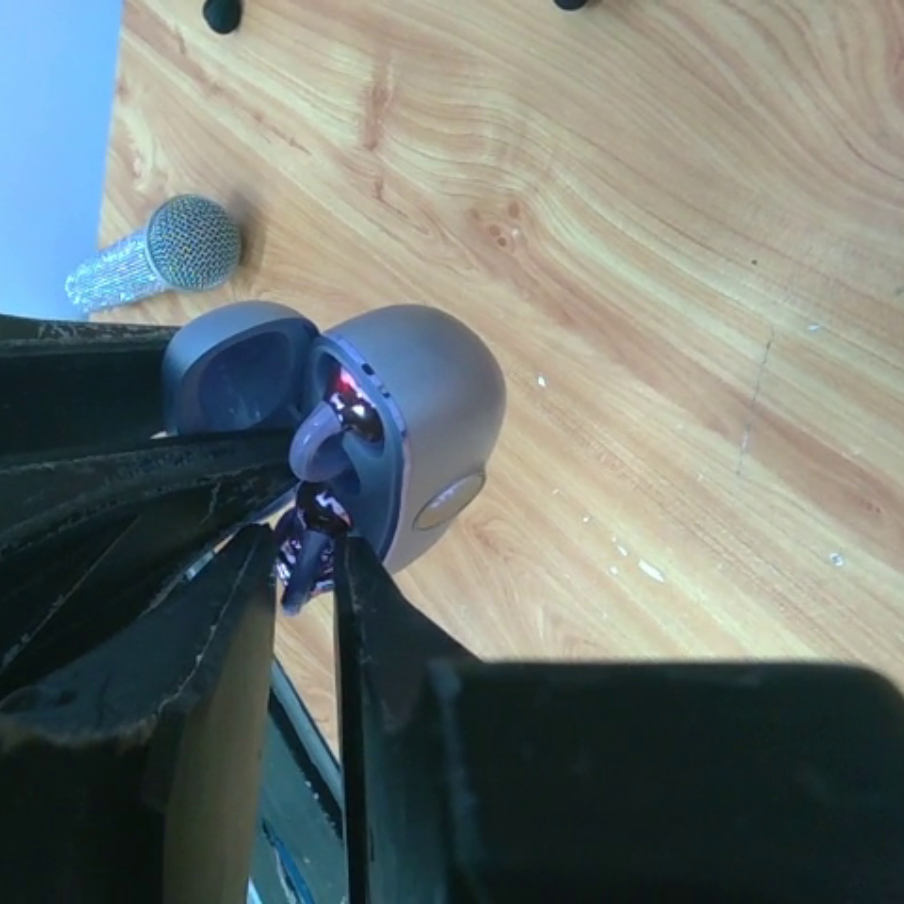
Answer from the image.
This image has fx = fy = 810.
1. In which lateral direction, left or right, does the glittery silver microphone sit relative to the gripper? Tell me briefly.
I'm going with left.
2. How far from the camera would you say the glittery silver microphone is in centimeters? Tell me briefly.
Looks like 41.3 centimeters.
